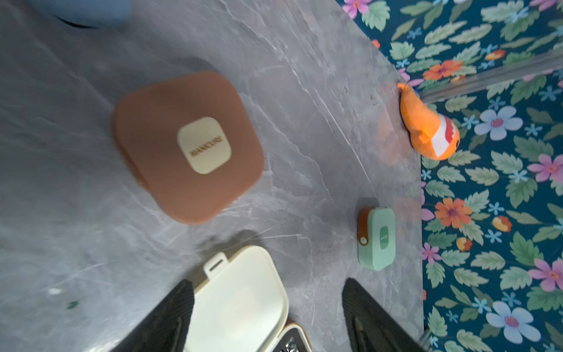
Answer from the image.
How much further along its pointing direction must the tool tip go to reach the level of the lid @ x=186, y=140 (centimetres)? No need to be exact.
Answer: 9 centimetres
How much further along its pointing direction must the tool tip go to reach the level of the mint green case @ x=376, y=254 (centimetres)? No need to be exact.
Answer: 20 centimetres
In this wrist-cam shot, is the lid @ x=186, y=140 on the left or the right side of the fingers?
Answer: left
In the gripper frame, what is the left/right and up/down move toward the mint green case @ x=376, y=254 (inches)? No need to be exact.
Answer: right 8 inches, down 8 inches
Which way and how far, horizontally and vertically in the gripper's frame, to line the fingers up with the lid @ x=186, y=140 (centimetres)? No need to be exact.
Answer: left 7 centimetres, up 4 centimetres
